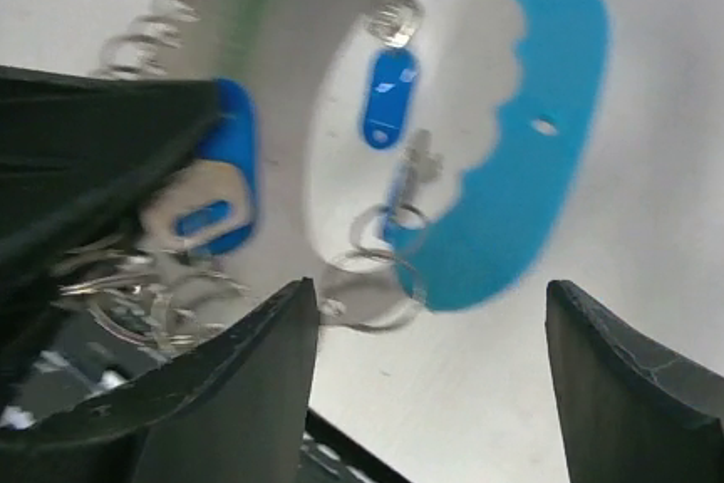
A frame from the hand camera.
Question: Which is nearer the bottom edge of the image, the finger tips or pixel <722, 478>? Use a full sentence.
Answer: Pixel <722, 478> is closer to the bottom edge than the finger tips.

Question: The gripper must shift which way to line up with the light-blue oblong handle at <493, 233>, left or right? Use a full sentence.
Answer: To reach the light-blue oblong handle at <493, 233>, the hand has to go right.

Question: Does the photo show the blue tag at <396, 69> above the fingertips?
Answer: Yes.

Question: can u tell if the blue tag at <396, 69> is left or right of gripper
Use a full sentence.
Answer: To center on the blue tag at <396, 69>, the arm must translate left.

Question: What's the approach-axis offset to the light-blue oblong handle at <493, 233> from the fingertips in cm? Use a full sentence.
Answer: To be level with the light-blue oblong handle at <493, 233>, the gripper must still advance 1.9 cm.

